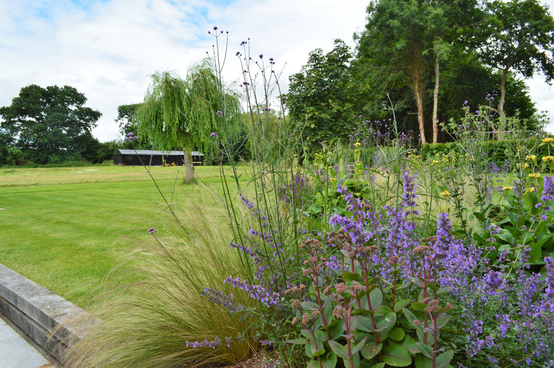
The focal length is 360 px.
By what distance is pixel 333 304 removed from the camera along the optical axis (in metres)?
1.41

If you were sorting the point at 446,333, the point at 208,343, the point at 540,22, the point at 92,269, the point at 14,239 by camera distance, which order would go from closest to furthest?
the point at 446,333 < the point at 208,343 < the point at 92,269 < the point at 14,239 < the point at 540,22

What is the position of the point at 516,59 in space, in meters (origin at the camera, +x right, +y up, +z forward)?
(15.28, 7.98, 22.67)

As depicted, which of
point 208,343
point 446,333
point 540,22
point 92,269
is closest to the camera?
point 446,333

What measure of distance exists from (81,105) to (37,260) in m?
58.4

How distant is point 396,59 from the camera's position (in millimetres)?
23469

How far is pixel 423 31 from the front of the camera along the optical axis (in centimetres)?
2191

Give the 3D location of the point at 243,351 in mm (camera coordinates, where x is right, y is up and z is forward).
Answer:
(-170, -845, 1792)

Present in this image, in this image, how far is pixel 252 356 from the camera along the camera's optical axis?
71.4 inches

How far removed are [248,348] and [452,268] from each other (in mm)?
1061

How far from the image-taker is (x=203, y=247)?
2180 mm

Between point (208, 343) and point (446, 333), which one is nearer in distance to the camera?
point (446, 333)

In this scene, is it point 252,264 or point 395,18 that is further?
point 395,18

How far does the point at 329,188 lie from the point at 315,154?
2094 mm

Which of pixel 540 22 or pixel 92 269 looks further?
pixel 540 22

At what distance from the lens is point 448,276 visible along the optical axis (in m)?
1.39

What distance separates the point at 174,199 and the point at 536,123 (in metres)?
7.21

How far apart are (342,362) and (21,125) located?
2347 inches

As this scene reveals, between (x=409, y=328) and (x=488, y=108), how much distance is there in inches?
116

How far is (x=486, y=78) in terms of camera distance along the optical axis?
938 inches

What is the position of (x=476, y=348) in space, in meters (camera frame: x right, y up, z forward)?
(0.65, -0.54, 1.16)

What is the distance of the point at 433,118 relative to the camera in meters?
21.3

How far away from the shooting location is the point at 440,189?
342 cm
